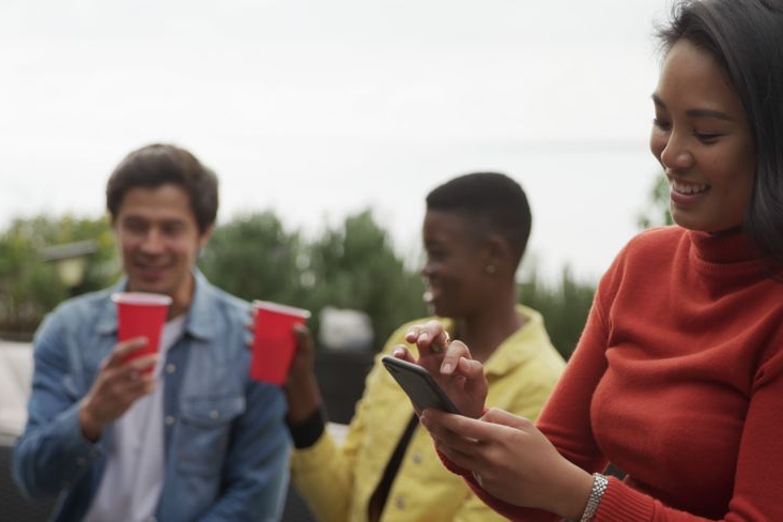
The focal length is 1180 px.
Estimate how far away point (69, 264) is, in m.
5.023
